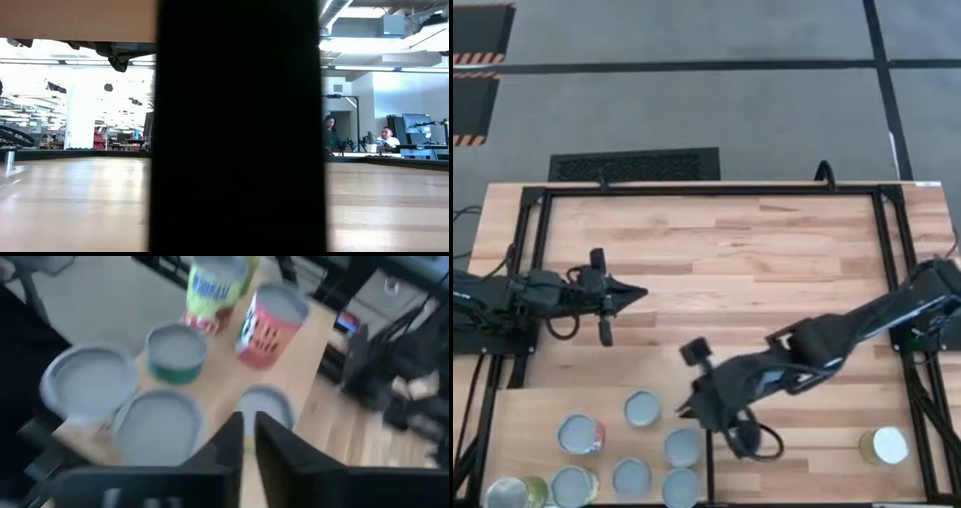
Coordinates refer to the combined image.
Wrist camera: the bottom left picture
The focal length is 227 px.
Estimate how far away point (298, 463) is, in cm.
6.0
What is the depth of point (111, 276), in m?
1.547
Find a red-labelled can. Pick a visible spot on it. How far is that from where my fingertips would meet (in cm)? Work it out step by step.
Where the fingertips would meet: pixel (247, 423), depth ≈ 10.9 cm
Red-labelled can: pixel (270, 322), depth ≈ 23.4 cm
Forward = object depth - fingertip depth = 23.4 - 10.9 = 12.5 cm
Right of the fingertips ≈ 3.6 cm
Down from the fingertips ≈ -8.3 cm
Total distance = √(forward² + right² + down²) = √(12.5² + 3.6² + (-8.3)²) = 15.4 cm
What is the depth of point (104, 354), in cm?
19.1
